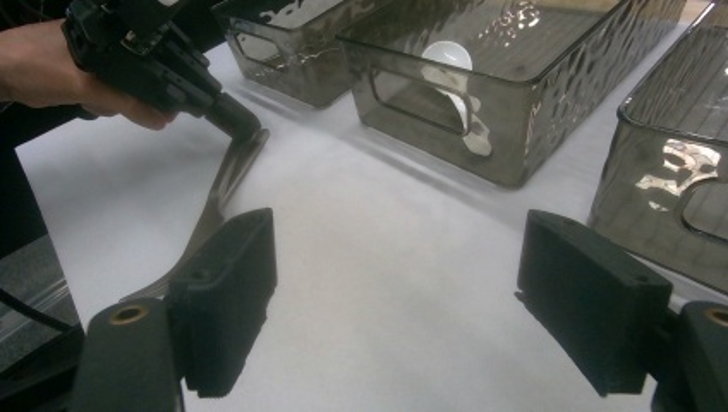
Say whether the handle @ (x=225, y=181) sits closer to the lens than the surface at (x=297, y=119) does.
Yes.

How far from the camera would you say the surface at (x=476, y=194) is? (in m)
Looking through the camera, the surface at (x=476, y=194) is about 0.241 metres away.

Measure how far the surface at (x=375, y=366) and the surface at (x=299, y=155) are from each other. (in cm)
Measured in 3D, the distance from the surface at (x=375, y=366) to the surface at (x=299, y=155) is 18.4 centimetres.

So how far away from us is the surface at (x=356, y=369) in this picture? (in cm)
The camera sees the surface at (x=356, y=369) at a depth of 18.4 centimetres.

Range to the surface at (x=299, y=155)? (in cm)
The depth of the surface at (x=299, y=155) is 30.8 centimetres.

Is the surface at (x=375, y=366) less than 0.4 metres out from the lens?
Yes.

